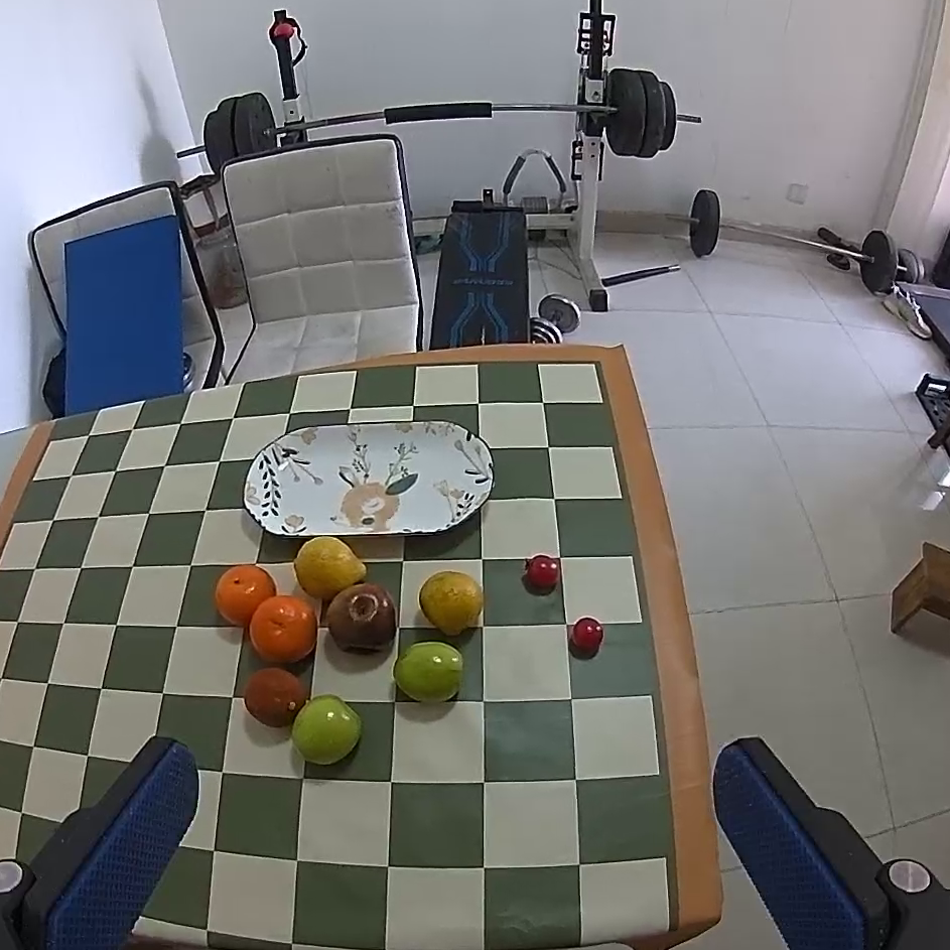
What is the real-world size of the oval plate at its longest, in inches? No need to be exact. 11
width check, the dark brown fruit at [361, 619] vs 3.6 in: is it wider no
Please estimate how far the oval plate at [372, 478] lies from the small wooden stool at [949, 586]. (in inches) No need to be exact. 53
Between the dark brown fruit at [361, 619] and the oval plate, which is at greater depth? oval plate
